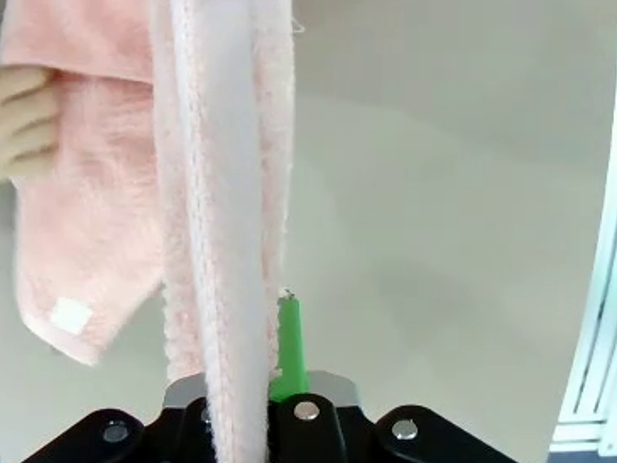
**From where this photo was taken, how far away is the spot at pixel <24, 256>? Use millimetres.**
Roughly 507 mm

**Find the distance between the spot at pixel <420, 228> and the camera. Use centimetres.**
Roughly 51.1 cm

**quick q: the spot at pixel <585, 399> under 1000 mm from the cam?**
Yes

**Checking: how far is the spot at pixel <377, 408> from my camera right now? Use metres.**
Roughly 0.566 m

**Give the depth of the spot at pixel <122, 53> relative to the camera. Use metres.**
Roughly 0.430 m

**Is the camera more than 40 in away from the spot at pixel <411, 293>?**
No

